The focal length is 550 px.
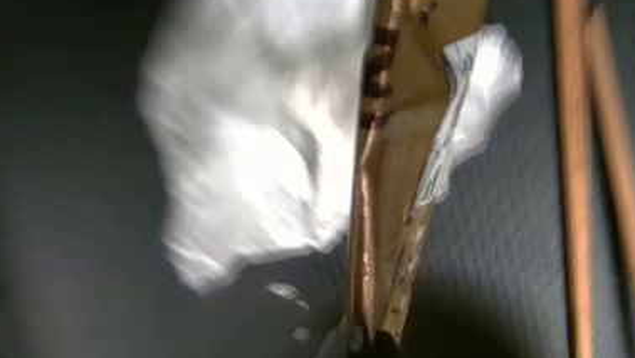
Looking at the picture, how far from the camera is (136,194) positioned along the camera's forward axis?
21.4cm

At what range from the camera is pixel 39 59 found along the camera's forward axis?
196 mm

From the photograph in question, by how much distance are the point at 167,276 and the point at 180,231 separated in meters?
0.022

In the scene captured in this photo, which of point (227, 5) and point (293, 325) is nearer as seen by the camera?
point (227, 5)

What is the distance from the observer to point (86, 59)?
7.66 inches

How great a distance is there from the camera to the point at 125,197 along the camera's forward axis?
0.704 ft

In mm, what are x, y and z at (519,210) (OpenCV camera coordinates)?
(78, 12, 206)

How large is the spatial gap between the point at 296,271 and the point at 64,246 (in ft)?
0.303

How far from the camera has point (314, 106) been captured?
0.193 m

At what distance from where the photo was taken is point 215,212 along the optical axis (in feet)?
0.700

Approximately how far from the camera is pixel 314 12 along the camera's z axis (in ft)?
0.596

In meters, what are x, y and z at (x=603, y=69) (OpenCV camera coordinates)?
(0.100, -0.038, 0.182)

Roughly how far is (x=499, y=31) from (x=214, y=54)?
9.9 cm

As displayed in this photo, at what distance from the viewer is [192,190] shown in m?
0.211

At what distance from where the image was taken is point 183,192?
0.211 meters

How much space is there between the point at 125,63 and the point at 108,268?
8.5 cm

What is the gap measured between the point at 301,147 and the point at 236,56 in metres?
0.039

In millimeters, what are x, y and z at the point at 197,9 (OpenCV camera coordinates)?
(-40, -57, 185)

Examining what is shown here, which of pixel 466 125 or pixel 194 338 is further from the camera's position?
pixel 194 338

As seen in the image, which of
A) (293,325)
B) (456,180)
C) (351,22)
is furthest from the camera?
(293,325)

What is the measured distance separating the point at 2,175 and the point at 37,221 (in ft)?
0.070

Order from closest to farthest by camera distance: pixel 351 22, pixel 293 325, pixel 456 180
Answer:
pixel 351 22 → pixel 456 180 → pixel 293 325

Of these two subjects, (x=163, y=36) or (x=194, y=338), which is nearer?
(x=163, y=36)
